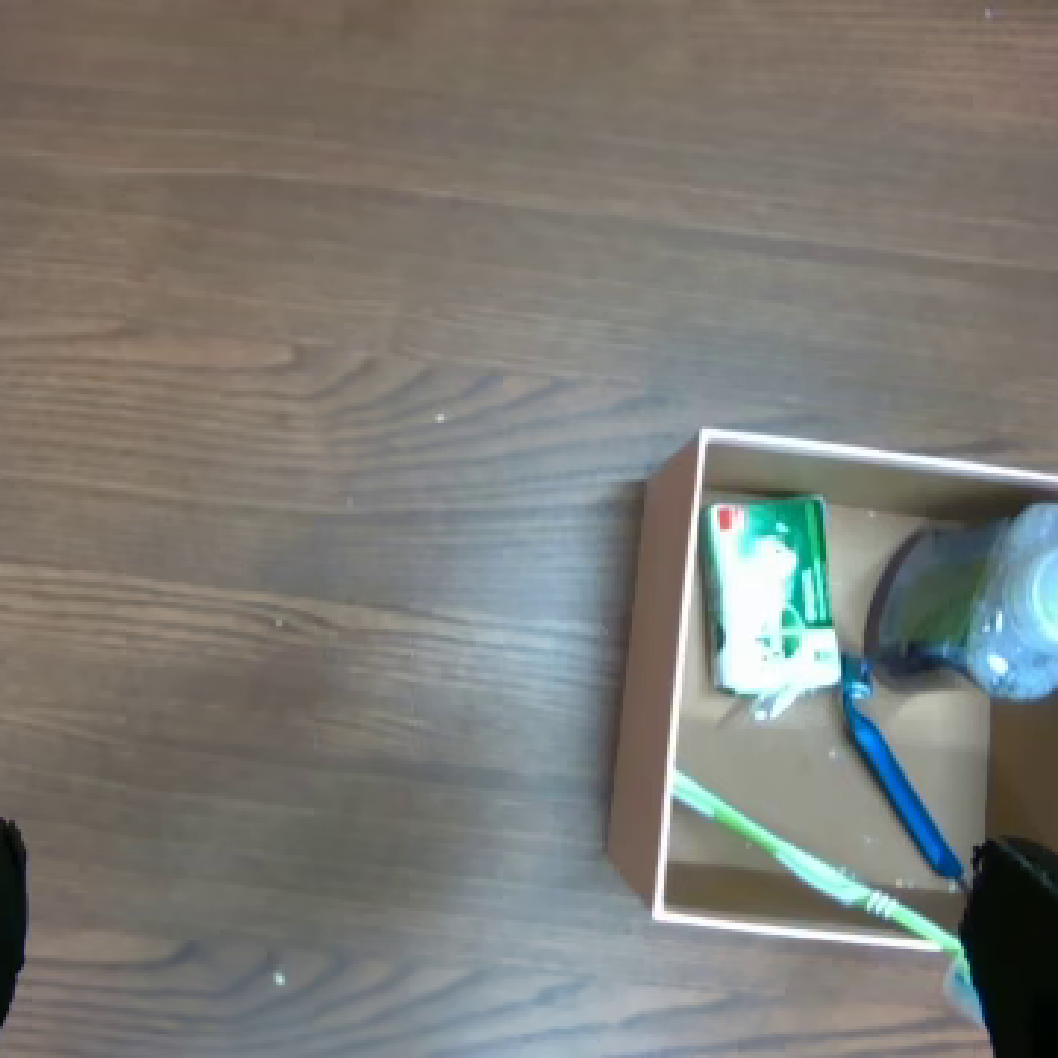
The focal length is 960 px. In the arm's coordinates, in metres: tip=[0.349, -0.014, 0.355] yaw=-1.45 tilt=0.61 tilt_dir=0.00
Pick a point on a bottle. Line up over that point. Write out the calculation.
Bottle: at (1009, 598)
Spot straight below the gripper: (440, 716)
Offset right in the image ≈ 0.214 m
Offset up in the image ≈ 0.050 m
Image right, in the arm's axes = (cos(yaw), sin(yaw)) = (cos(-1.45), sin(-1.45)) = (0.121, -0.993)
Image up, in the arm's axes = (-sin(yaw), cos(yaw)) = (0.993, 0.121)
Move = offset right × image right + offset up × image up = 0.214 × (0.121, -0.993) + 0.050 × (0.993, 0.121) = (0.076, -0.206) m
Goal = tip + move = (0.349, -0.014) + (0.076, -0.206) = (0.425, -0.220) m
Distance to move = √(0.076² + (-0.206)²) = 0.220 m
Lined up before the move (within 0.02 m)? 0.220 ≥ 0.02, so no
